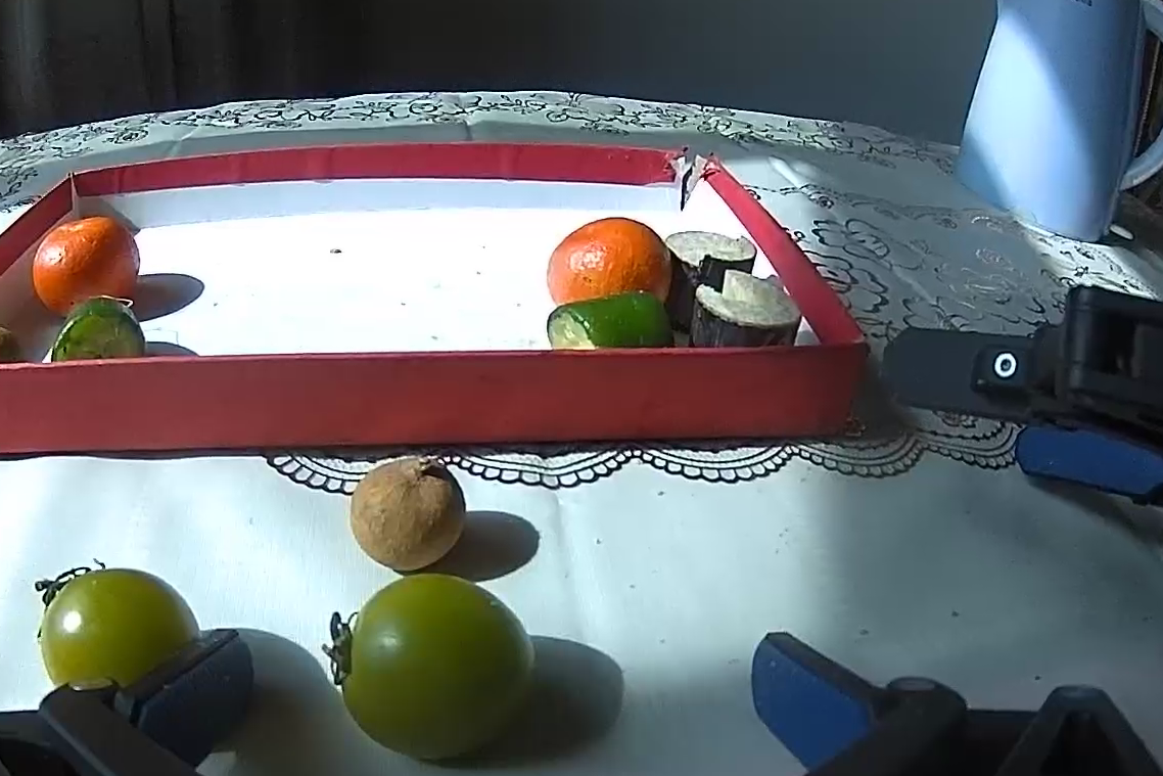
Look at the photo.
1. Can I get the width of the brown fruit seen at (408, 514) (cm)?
~2.7 cm
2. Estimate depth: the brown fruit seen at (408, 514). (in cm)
~16.7 cm
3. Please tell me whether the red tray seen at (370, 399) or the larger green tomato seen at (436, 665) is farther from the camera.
the red tray
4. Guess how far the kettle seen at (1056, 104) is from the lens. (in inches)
~17.1 in
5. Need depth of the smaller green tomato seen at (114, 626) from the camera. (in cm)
~12.4 cm
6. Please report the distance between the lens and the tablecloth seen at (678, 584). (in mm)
~182 mm
